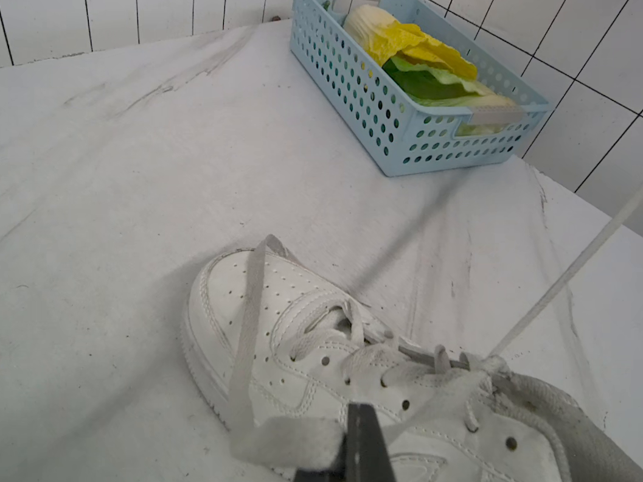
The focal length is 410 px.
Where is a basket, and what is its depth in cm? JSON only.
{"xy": [415, 139], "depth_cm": 37.8}
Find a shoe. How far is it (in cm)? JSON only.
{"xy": [500, 451], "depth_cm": 13.9}
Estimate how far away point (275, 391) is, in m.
0.19
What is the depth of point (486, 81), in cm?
50.2
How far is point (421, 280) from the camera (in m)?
0.33
